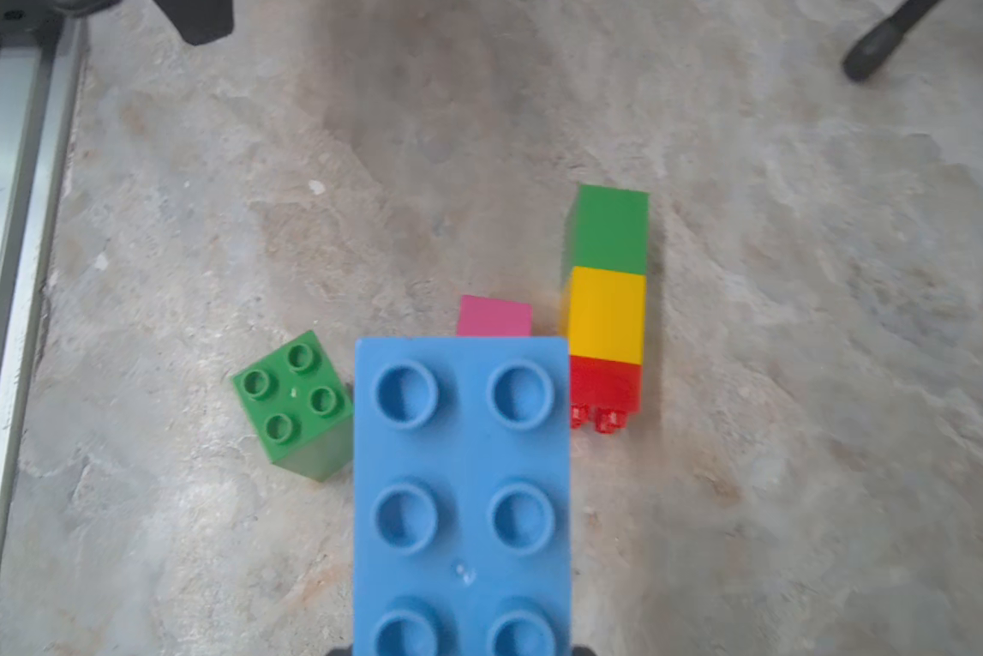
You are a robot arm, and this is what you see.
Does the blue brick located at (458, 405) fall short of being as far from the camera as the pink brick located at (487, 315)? yes
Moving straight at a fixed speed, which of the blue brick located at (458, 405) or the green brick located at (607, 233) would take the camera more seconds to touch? the green brick
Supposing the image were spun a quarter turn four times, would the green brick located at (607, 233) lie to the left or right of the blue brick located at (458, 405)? right
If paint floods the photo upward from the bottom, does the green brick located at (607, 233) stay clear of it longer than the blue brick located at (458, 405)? yes
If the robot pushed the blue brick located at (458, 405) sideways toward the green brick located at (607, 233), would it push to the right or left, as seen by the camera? right
